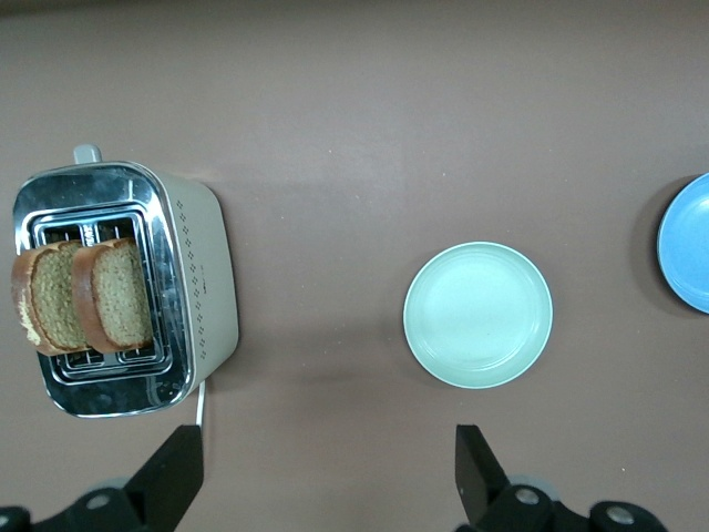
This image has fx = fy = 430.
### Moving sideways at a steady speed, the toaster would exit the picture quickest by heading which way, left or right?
left

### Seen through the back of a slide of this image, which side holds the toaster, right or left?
right

